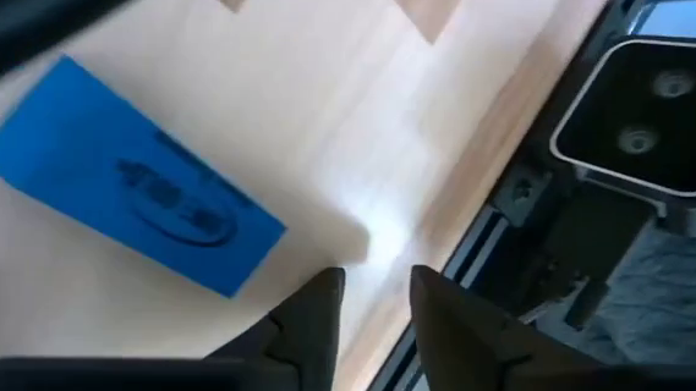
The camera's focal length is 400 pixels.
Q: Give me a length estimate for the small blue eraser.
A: 4.5 cm.
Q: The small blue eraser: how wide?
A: 1.8 cm.
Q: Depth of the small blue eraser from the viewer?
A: 6.2 cm.
